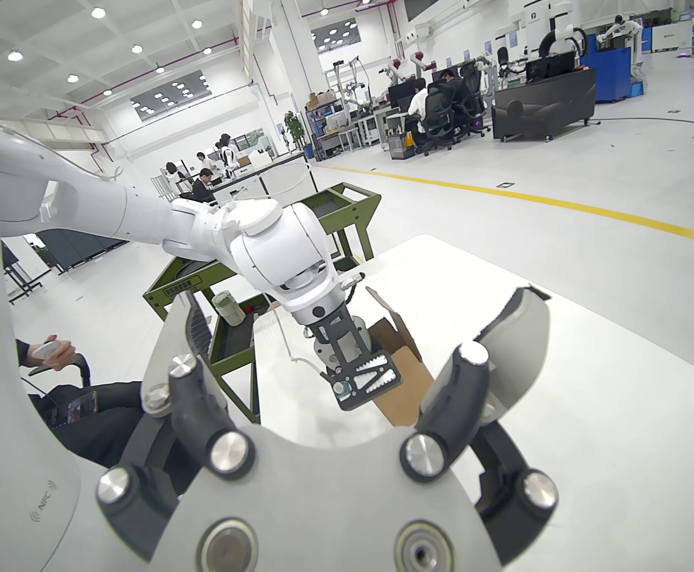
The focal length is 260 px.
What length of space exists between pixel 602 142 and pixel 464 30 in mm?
4664

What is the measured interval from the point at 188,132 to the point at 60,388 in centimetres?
673.1

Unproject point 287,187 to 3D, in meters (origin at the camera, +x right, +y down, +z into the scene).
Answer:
(-0.327, -0.624, 1.797)

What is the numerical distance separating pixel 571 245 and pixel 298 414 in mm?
1874

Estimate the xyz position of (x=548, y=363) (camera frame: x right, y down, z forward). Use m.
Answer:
(0.326, 0.130, 0.376)

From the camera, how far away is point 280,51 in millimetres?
5688

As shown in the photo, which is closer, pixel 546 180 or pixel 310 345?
pixel 310 345

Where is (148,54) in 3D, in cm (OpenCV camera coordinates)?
(-402.3, -487.8, 533.7)

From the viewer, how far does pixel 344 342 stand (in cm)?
32.5

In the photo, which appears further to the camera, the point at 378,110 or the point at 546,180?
the point at 378,110

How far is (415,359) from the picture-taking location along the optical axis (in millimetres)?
326

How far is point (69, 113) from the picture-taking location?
16.447ft

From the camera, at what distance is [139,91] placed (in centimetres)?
550.2

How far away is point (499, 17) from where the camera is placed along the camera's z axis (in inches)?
179.20

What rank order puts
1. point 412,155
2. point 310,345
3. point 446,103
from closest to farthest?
point 310,345
point 446,103
point 412,155

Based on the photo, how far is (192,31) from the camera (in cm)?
548.8

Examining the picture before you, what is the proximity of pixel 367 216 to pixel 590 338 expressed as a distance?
56.3cm

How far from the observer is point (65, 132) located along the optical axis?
474.2cm

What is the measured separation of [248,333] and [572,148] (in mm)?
3800

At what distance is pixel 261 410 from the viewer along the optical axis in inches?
19.93

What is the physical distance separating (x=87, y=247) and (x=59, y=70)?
141.66 inches

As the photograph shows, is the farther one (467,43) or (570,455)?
(467,43)

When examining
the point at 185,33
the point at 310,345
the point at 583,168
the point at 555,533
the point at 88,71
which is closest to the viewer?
the point at 555,533
